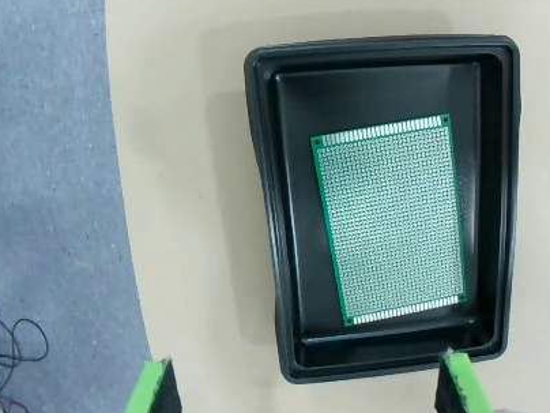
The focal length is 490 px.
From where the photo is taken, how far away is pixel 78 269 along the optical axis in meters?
1.25

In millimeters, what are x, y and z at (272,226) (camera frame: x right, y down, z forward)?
(-1, 10, 250)

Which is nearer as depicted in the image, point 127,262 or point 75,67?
point 75,67

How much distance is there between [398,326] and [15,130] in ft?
3.84

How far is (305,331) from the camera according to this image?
0.30 metres

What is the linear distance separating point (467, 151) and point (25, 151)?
3.886 feet

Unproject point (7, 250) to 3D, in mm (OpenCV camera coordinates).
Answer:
(-759, 119, 1244)

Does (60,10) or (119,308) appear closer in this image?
(60,10)

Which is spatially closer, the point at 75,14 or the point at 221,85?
the point at 221,85

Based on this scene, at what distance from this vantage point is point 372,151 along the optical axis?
0.876ft

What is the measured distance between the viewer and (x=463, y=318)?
0.29m

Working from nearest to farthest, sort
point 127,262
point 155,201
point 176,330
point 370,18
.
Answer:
point 370,18
point 155,201
point 176,330
point 127,262

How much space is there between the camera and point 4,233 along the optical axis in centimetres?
123.0

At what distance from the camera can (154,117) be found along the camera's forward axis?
0.876 feet

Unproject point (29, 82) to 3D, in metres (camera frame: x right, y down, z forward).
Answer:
(-0.627, -0.314, 1.113)

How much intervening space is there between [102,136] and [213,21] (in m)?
0.98

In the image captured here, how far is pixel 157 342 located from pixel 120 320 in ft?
3.52

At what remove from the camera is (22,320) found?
130.7cm

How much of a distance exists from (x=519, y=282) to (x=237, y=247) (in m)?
0.18

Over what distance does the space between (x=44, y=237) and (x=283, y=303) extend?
1.15 m

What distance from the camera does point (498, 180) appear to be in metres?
0.24

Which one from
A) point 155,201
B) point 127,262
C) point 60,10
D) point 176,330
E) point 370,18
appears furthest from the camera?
point 127,262

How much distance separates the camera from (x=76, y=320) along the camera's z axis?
1.30 m
